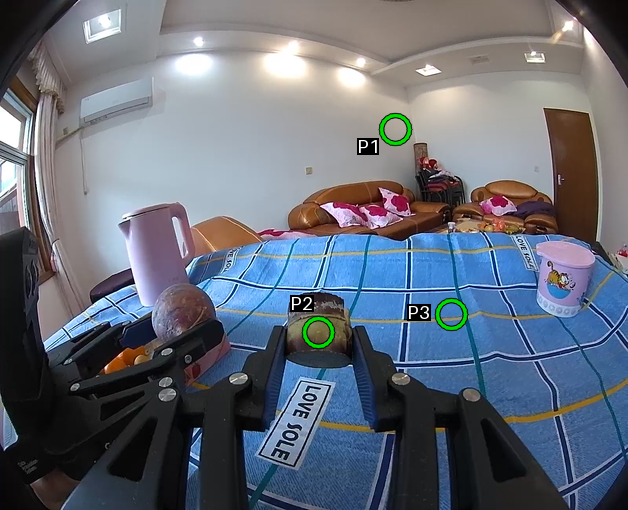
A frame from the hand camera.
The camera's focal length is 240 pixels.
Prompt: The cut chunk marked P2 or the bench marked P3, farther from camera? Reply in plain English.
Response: It's the bench.

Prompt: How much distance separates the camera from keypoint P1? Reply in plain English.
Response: Close to 3.47 meters.

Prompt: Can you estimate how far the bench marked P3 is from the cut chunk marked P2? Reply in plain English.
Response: Somewhere around 0.24 meters.

